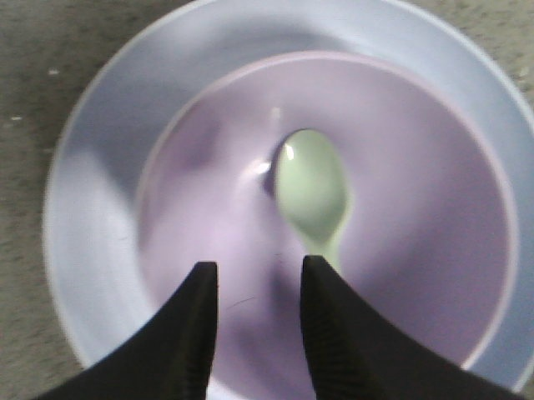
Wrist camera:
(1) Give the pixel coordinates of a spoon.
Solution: column 313, row 187
